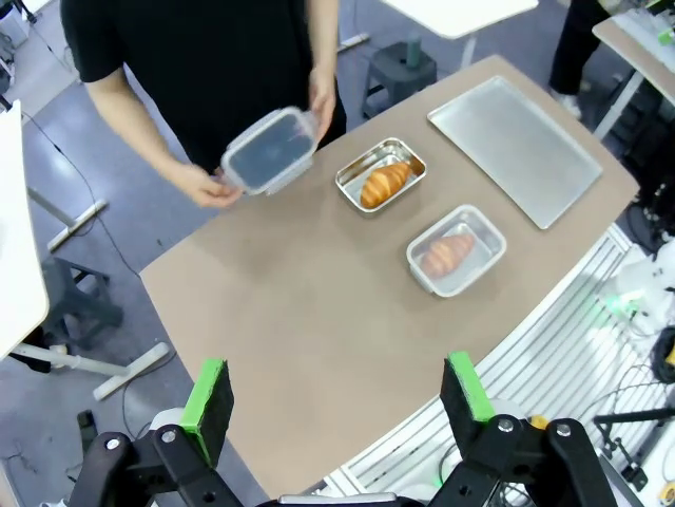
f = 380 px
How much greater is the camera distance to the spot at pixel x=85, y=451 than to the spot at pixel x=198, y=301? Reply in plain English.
That's about 2.2 feet.
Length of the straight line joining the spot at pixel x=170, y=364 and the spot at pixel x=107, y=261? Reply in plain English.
I get 2.3 feet.
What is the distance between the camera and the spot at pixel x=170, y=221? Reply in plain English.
Looks like 6.2 feet.
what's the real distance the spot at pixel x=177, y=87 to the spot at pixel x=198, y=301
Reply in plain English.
roughly 1.5 feet
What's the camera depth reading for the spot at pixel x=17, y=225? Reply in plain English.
The spot at pixel x=17, y=225 sits about 3.0 feet away.
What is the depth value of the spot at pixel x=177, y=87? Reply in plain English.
Depth: 2.2 feet.
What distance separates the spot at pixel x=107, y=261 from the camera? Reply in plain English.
Approximately 6.0 feet.
